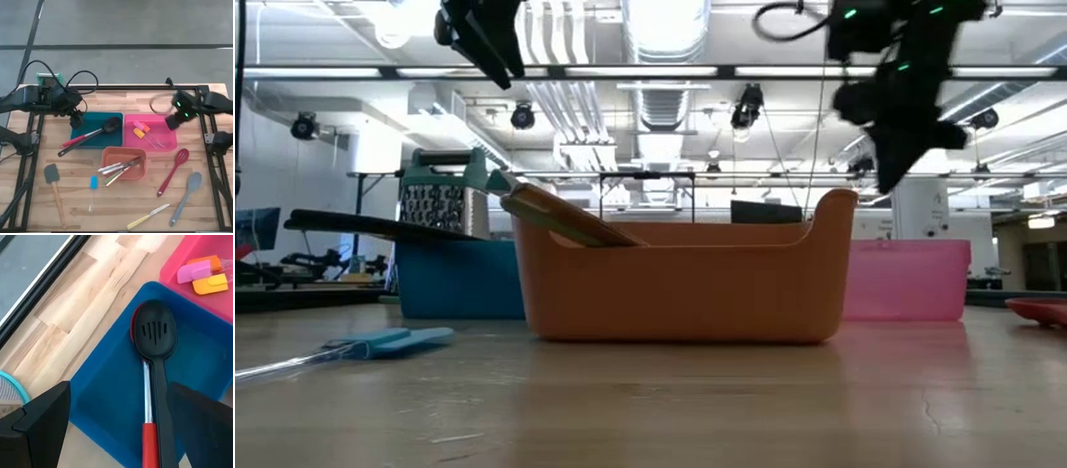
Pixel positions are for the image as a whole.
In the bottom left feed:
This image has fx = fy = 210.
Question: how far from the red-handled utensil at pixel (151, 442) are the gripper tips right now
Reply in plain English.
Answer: Right now, the red-handled utensil at pixel (151, 442) is 19.8 cm from the gripper tips.

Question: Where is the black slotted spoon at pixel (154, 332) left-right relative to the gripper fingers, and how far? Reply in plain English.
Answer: To line the gripper up with the black slotted spoon at pixel (154, 332), it needs to move 7.9 cm to the right.

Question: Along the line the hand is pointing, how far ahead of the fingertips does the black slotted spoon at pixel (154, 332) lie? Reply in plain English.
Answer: To be level with the black slotted spoon at pixel (154, 332), the gripper must still advance 24.5 cm.

